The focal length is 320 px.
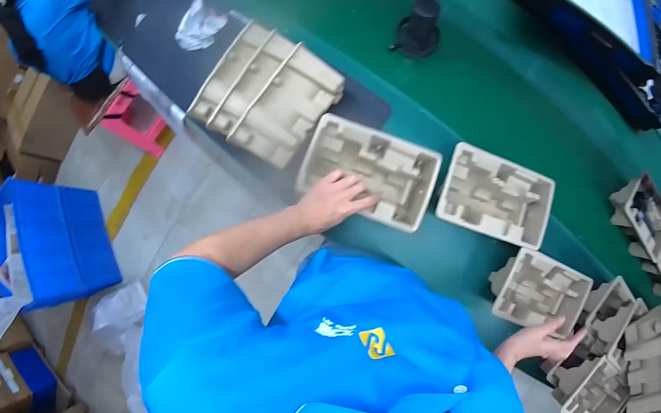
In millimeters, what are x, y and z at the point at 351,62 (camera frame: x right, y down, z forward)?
(45, -335, 677)

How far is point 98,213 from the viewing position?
147.1 centimetres

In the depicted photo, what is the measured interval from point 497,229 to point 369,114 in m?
0.36

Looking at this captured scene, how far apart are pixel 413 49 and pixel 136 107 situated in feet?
5.43

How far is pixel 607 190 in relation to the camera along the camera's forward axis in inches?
24.13

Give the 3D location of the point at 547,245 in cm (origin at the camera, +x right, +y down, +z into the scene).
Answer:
(55.2, 11.5, 66.4)

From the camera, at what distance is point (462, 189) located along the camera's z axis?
61.3 centimetres

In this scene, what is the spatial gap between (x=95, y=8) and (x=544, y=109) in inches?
59.12

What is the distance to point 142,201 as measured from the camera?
1.50 meters

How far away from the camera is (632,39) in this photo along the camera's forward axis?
0.49m

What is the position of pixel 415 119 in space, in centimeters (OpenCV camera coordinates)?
(18.7, -19.2, 66.0)

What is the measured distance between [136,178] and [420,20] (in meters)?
1.60

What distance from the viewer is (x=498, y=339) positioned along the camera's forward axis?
0.70m

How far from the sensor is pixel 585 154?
2.053 feet

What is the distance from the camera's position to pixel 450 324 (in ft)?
0.91

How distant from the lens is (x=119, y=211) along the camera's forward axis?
4.928 ft

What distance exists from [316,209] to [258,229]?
0.11 m
